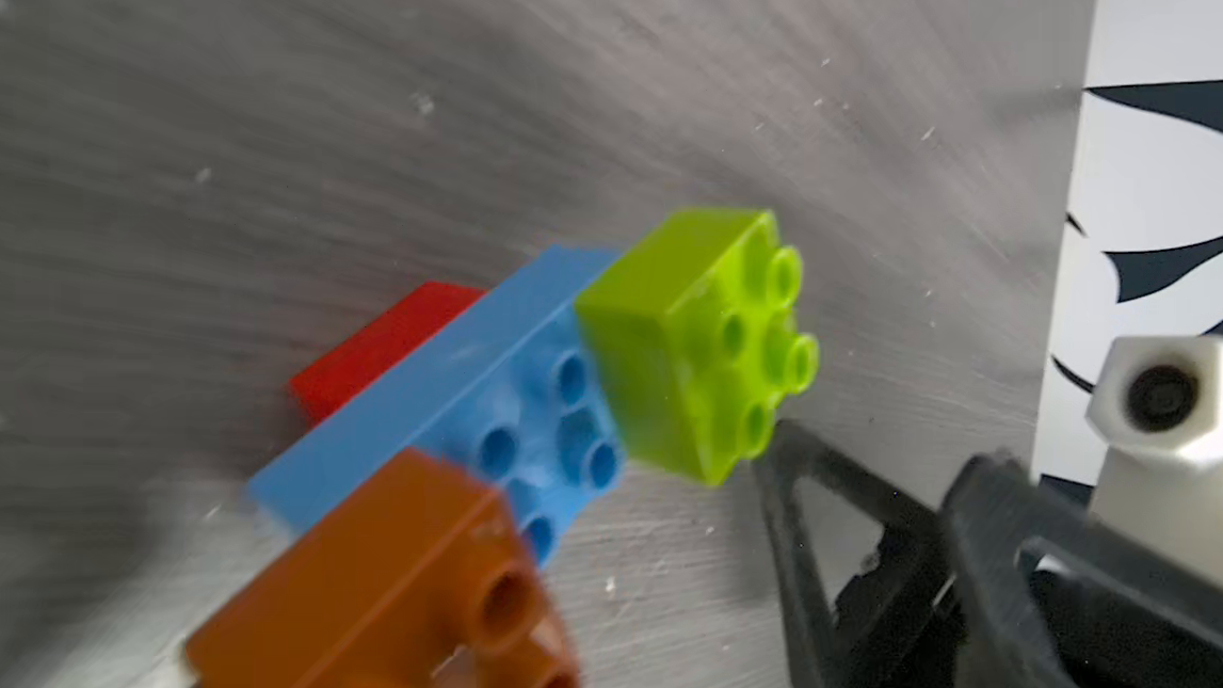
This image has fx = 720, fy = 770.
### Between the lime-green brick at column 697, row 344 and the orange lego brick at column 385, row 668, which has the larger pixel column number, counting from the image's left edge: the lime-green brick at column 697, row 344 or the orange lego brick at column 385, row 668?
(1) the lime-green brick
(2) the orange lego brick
1

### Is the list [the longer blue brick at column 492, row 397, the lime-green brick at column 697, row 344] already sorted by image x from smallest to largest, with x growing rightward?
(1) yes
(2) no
1

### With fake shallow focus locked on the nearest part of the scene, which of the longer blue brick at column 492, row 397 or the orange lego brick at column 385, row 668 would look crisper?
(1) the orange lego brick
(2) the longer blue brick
1

